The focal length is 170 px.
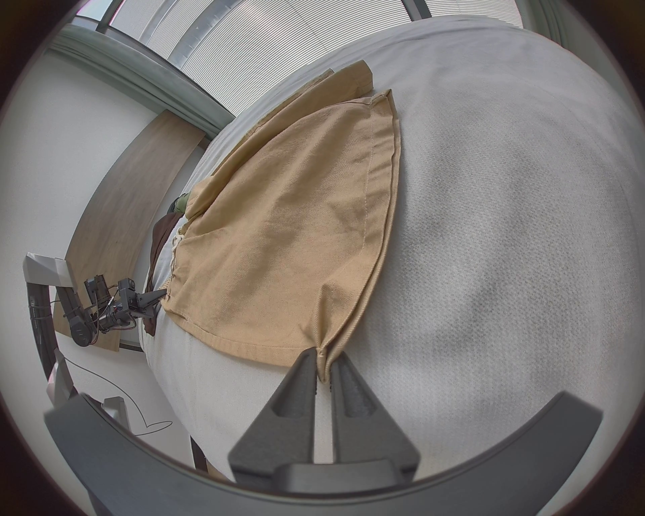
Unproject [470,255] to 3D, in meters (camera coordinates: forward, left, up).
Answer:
(0.070, -0.073, 0.001)

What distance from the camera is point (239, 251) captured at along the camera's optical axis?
0.528 ft

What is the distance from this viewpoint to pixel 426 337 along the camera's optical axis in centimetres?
7.2

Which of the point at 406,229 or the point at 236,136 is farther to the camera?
the point at 236,136

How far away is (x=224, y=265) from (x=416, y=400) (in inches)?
7.90

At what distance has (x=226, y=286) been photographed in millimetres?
160

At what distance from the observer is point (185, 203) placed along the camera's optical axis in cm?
43.2

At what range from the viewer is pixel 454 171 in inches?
3.36

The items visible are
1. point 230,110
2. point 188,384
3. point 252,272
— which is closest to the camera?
point 252,272

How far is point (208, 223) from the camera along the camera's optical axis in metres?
0.23

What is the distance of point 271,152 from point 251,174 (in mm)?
35

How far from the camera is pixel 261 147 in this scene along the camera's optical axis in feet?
0.61

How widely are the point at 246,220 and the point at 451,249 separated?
0.624ft

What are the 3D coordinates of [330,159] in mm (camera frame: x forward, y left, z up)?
(137, -7, 84)

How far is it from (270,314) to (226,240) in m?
0.12

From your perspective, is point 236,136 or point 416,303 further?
point 236,136

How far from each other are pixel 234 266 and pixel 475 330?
0.606ft

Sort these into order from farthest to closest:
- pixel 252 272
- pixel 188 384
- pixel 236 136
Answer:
pixel 236 136 → pixel 188 384 → pixel 252 272

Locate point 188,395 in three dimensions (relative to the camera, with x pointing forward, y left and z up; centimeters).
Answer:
(17.1, 19.3, -20.0)

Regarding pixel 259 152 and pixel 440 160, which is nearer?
pixel 440 160

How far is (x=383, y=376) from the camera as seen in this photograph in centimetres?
7.5

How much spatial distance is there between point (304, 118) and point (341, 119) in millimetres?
47

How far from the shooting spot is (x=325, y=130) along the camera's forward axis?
0.14 m
